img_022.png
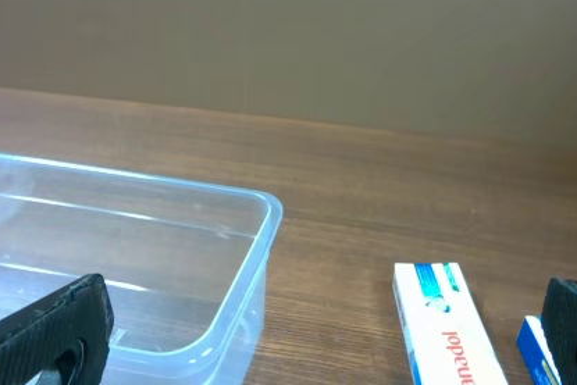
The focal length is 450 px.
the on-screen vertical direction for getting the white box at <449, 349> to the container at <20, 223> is up
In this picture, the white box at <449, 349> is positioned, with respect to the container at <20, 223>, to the right.
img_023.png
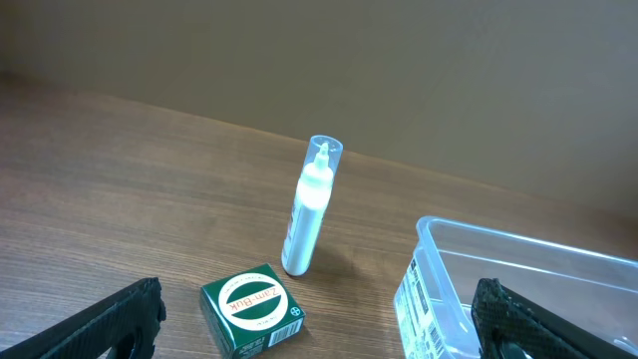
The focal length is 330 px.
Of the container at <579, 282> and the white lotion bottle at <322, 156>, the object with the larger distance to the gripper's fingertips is the container.
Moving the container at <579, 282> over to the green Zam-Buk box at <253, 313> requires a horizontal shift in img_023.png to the left.
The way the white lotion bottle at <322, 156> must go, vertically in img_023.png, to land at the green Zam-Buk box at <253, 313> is down.
